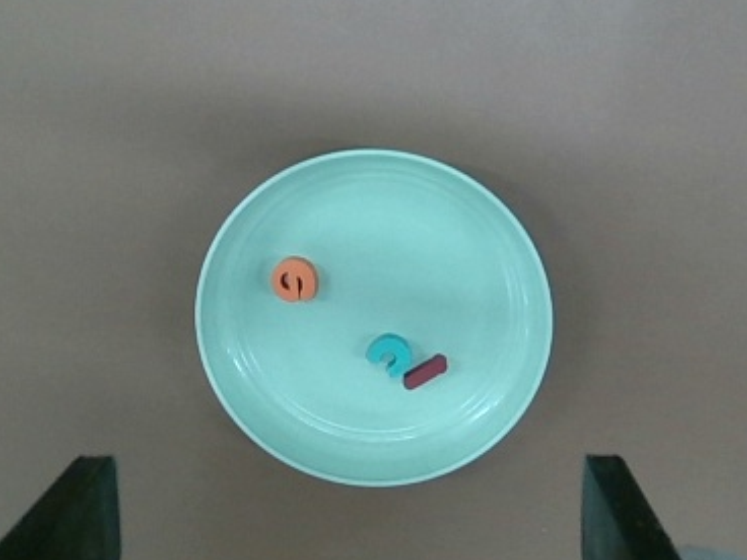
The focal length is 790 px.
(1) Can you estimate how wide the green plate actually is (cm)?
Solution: 19.6
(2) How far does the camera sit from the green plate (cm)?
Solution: 44.7
